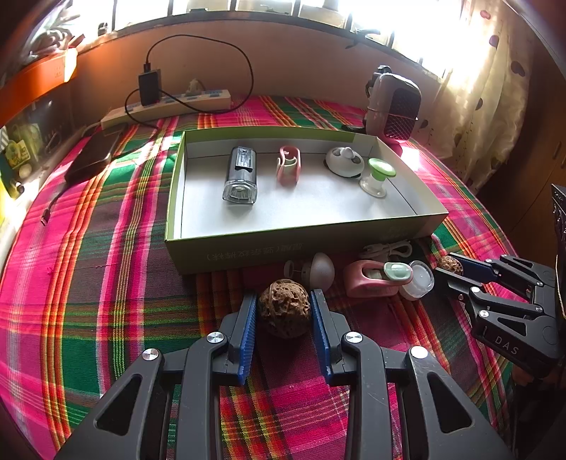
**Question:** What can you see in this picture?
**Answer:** I can see a table with a colourful plaid cloth, a green-sided box with a white inside holding a few small objects, more small items in front of it, and a curtain by a window behind.

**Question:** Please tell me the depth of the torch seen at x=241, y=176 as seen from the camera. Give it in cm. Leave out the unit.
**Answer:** 16.7

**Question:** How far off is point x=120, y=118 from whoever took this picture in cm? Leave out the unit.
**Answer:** 26.0

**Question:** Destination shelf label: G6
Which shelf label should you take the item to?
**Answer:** The item should go to the shelf labelled G6.

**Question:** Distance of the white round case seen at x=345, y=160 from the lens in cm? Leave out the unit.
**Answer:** 22.3

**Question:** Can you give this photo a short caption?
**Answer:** A tabletop with a bright plaid cloth and an open box of small items.

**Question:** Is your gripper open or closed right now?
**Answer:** It's partly open, with its two blue fingers apart on either side of a brown, textured ball.

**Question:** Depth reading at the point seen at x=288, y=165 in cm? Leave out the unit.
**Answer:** 20.1

